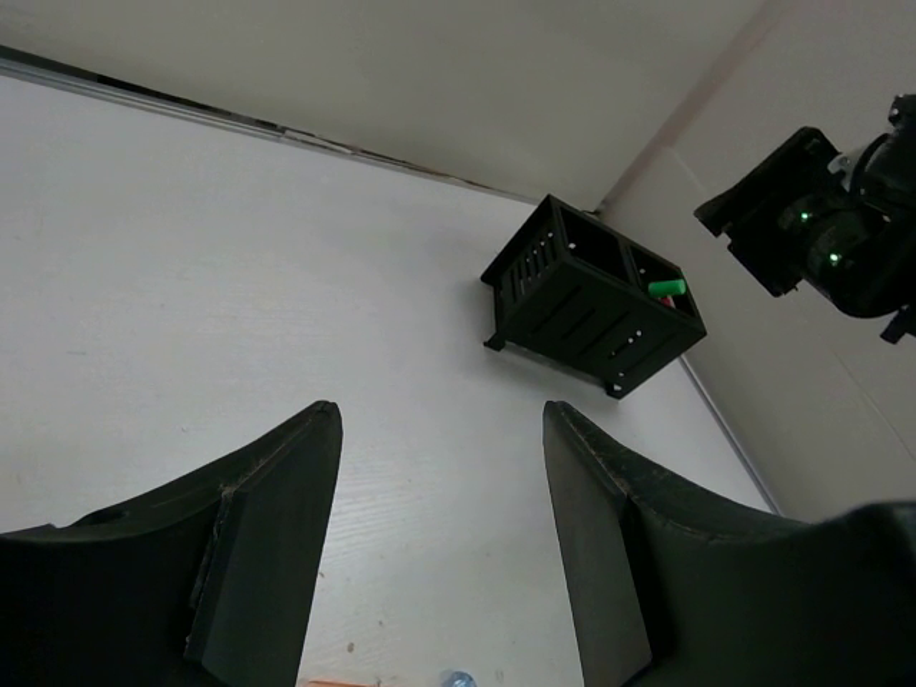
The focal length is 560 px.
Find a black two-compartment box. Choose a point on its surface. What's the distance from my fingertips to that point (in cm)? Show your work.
Where the fingertips would meet: pixel (439, 412), depth ≈ 14.9 cm
Black two-compartment box: pixel (573, 308), depth ≈ 53.3 cm
Ahead = object depth − fingertip depth = 53.3 − 14.9 = 38.4 cm
Right of the fingertips ≈ 11.2 cm
Down from the fingertips ≈ -5.7 cm
Straight-line distance = √(ahead² + right² + down²) = √(38.4² + 11.2² + (-5.7)²) = 40.4 cm
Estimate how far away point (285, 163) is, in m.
0.573
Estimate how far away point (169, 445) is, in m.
0.347
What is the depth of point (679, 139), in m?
0.856
